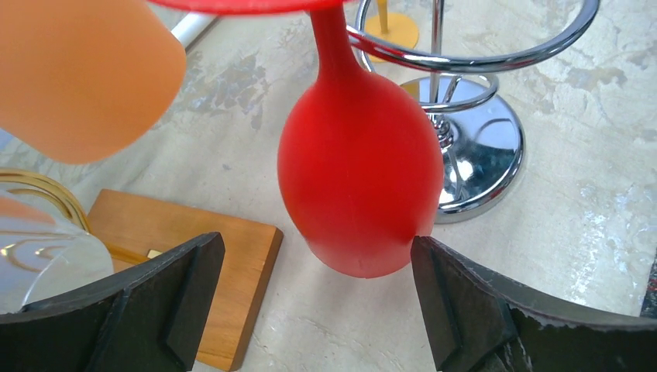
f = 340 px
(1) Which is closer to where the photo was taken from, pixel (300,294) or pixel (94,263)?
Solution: Pixel (94,263).
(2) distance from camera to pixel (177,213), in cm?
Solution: 32.1 cm.
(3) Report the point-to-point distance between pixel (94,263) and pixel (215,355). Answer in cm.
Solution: 16.2 cm.
